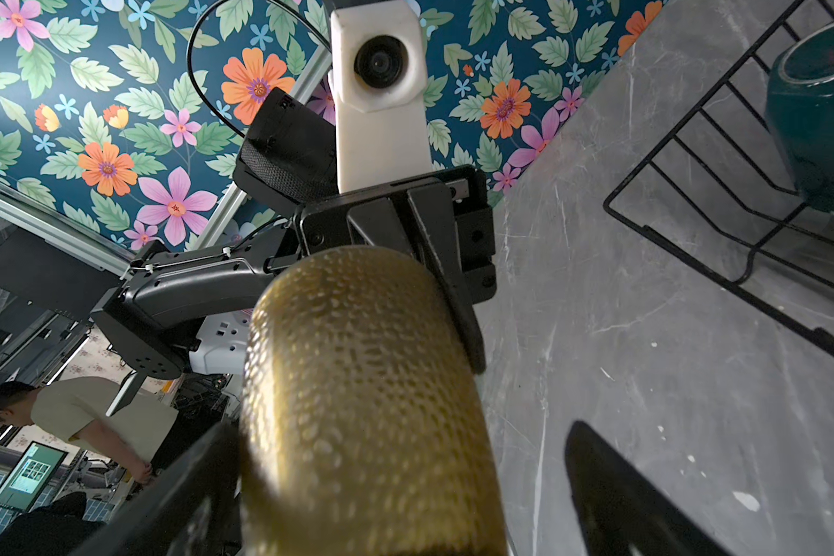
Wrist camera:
forward distance from the gripper tips along the approach axis to the dark green mug: 170 mm
Wrist camera up/down from the gripper's centerline toward the dark green mug: Up
lateral gap from the jaws to the dark green mug: Right 272 mm
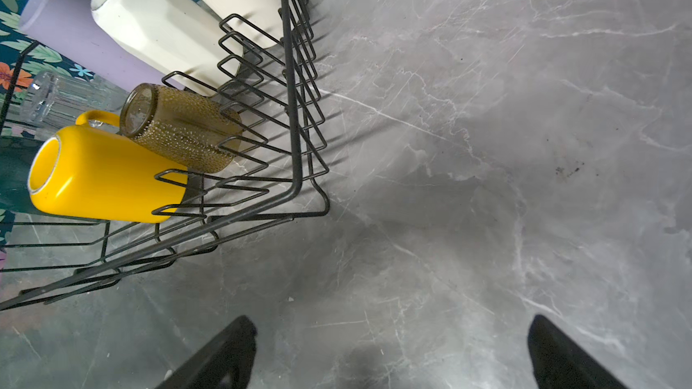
forward distance from the gripper tips along the approach axis to the yellow mug: 156 mm
lateral gap from the jaws to the yellow mug: Left 262 mm
